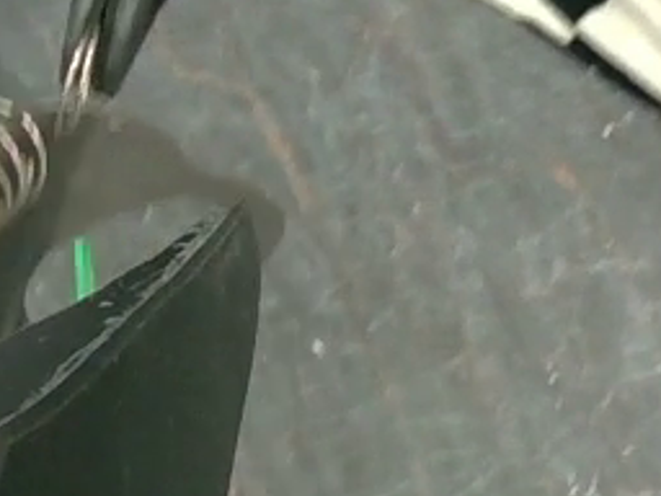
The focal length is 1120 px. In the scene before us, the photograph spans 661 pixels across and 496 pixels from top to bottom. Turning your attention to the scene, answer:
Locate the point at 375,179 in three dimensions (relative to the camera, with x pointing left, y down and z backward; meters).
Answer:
(-0.027, -0.040, -0.639)

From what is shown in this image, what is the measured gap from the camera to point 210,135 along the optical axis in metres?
0.620

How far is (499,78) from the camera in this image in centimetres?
70.1

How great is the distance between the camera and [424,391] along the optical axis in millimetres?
587

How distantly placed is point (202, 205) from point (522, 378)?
19.3 centimetres

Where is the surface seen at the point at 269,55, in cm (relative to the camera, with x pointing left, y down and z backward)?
(3.4, -11.3, -65.6)

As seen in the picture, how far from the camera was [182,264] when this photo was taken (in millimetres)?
123

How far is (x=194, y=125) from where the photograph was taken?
2.034ft

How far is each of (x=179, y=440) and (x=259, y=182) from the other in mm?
503

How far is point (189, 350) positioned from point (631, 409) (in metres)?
0.536

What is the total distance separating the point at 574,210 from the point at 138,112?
26.1 cm

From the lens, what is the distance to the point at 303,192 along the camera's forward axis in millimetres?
620

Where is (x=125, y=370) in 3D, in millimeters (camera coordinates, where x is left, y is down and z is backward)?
(17, 10, -100)

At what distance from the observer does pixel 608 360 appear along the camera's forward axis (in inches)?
24.72

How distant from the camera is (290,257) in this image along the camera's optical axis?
60.1 centimetres

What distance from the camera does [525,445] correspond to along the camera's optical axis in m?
0.589
